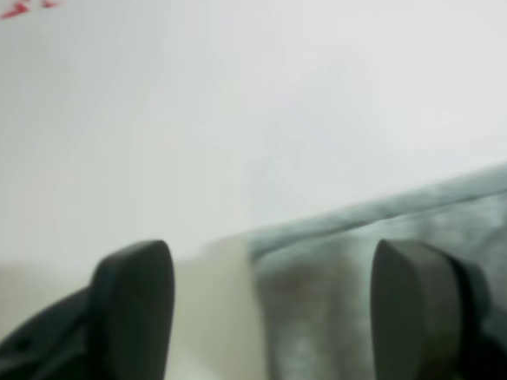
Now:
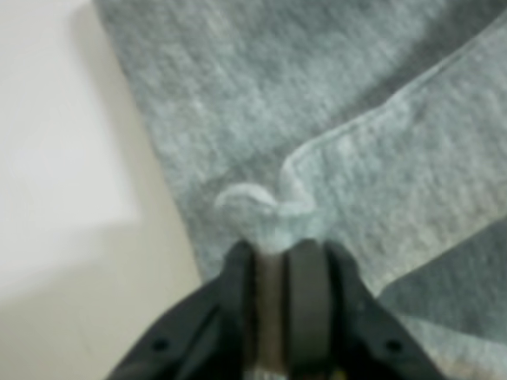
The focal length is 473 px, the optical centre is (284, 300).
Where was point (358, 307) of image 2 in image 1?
on the gripper
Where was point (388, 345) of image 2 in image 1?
on the gripper
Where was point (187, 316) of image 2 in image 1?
on the gripper
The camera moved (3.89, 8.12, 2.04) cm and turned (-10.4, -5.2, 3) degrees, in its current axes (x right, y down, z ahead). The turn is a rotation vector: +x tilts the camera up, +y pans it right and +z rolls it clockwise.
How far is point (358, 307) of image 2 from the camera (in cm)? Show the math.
Match in image 1: it moves with the camera, so can't triangulate
Depth by eye ≈ 9.6 cm
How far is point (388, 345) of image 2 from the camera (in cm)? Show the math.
Match in image 1: it moves with the camera, so can't triangulate
Depth by eye ≈ 8.7 cm
